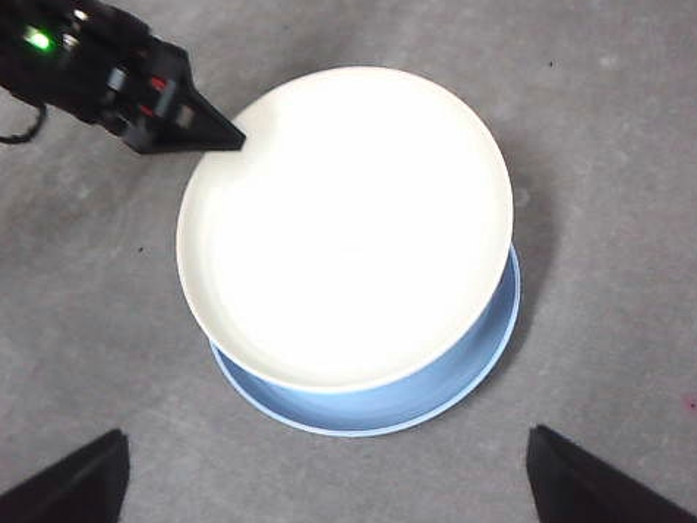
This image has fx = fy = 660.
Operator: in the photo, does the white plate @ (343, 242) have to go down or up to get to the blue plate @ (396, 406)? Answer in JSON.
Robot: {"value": "down"}
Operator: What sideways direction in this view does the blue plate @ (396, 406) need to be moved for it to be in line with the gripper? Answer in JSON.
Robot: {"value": "left"}
